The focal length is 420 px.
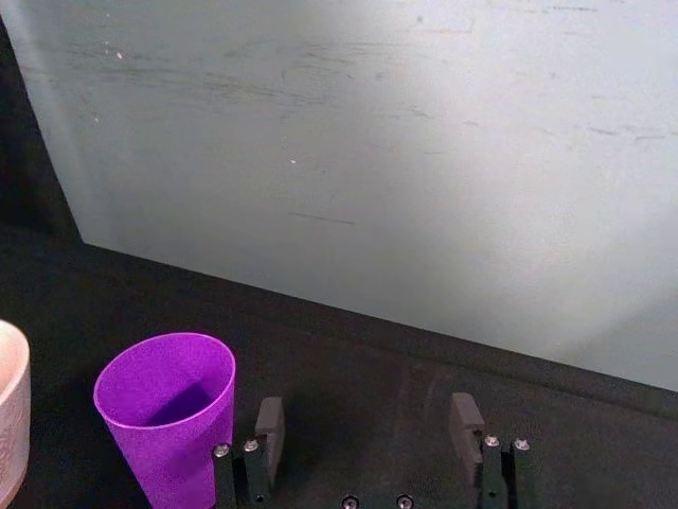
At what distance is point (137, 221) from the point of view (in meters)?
0.855

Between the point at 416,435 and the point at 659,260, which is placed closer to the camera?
the point at 416,435

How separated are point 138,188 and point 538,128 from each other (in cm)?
70.8

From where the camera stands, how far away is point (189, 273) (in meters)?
0.431

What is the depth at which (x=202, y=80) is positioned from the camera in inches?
26.15

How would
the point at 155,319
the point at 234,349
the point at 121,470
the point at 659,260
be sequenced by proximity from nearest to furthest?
the point at 121,470 → the point at 234,349 → the point at 155,319 → the point at 659,260

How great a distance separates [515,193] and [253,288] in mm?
389

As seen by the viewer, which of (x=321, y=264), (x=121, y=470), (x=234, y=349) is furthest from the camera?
(x=321, y=264)

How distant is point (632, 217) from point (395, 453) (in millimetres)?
478

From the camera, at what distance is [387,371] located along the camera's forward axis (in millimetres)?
324

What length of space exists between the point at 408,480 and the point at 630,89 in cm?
50.2

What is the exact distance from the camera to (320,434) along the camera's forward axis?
27.6 centimetres

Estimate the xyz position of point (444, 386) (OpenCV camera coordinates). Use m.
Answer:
(0.080, 0.099, 0.313)

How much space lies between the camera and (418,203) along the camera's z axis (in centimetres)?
63.2

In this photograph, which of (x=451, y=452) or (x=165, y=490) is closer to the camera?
(x=165, y=490)

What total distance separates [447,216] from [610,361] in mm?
344

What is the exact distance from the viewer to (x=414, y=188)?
2.047 feet

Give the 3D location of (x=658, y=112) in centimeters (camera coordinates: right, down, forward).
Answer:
(37.4, -16.6, 48.2)

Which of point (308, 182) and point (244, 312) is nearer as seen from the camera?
point (244, 312)

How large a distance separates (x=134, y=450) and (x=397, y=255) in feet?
1.775

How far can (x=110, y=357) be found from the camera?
32.9 centimetres

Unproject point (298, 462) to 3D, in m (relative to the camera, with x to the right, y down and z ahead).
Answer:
(-0.025, 0.129, 0.258)

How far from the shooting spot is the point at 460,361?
336 mm
